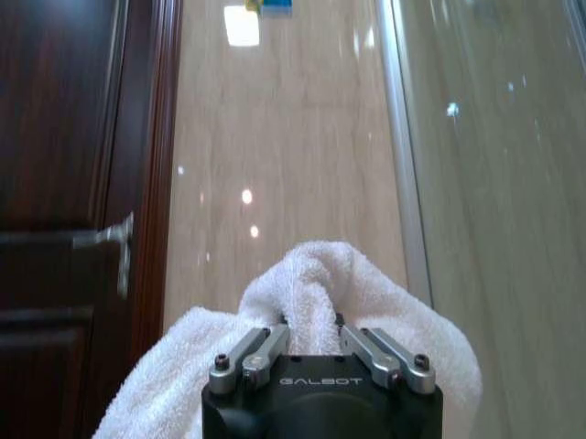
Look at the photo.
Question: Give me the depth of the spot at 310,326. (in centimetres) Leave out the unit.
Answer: 17.4

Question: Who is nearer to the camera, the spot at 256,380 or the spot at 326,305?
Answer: spot at 256,380

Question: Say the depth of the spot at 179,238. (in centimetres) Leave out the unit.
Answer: 77.6

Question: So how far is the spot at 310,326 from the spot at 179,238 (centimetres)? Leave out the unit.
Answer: 68.1

